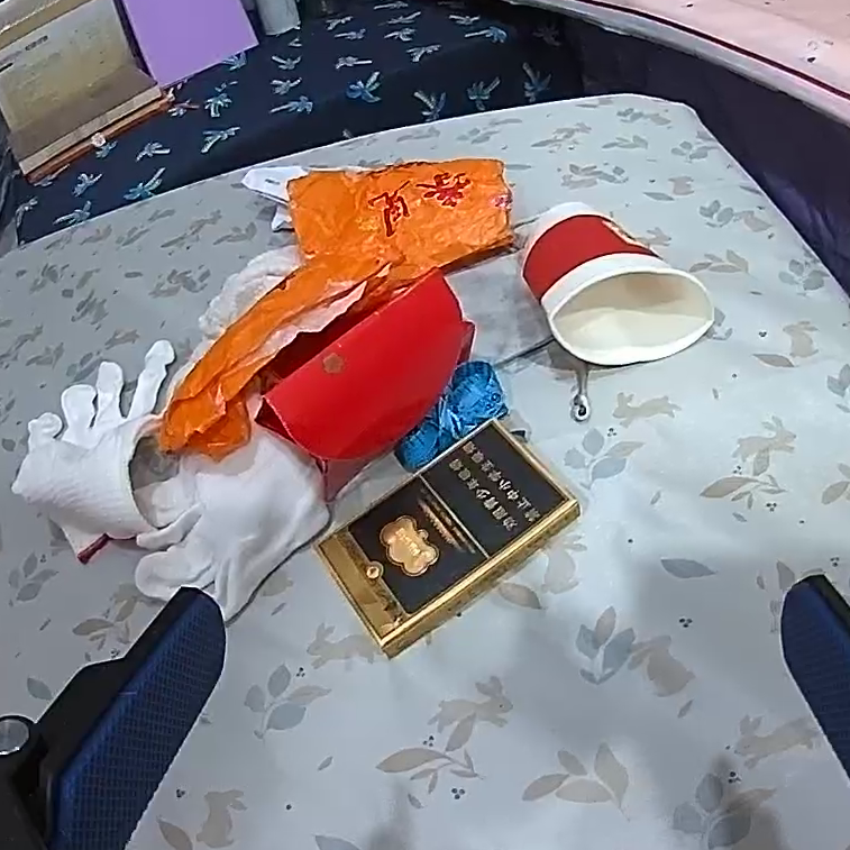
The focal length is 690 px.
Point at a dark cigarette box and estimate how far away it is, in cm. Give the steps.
Location: (448, 546)
Opposite edges: (350, 603), (545, 466)
Span in the image = sqrt((545 - 350)^2 + (603 - 466)^2) = 238 px
Real span ≈ 9.3 cm
Depth = focal length * real span / span in the image = 690 * 9.3 / 238 = 27.0 cm
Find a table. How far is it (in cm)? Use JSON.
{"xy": [609, 835], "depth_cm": 18.7}
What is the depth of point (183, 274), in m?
0.439
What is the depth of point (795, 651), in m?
0.102
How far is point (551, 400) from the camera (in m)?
0.317
